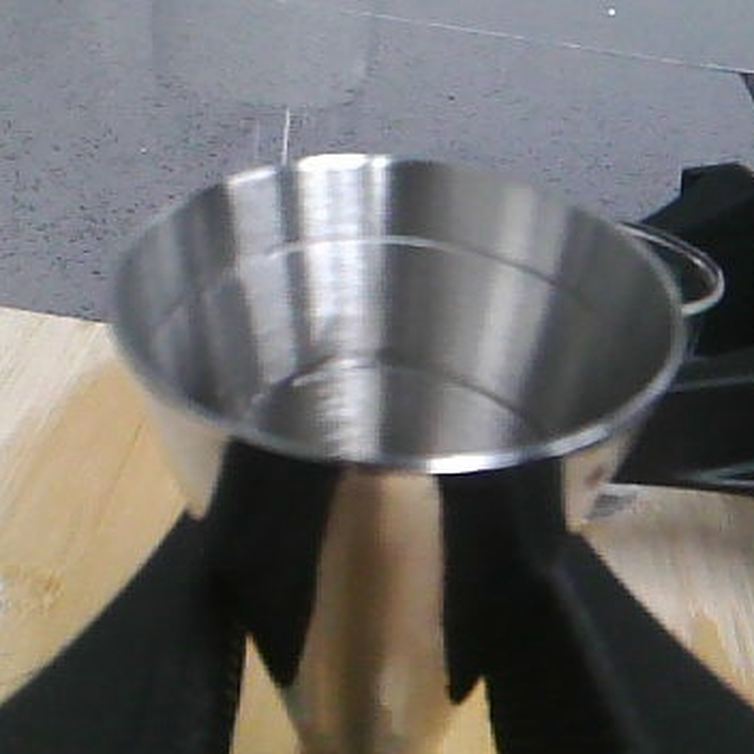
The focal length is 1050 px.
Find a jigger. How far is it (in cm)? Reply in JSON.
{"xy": [405, 363], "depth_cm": 11.4}
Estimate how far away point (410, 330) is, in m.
0.113
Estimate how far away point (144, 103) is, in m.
0.513
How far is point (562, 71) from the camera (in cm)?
63.3
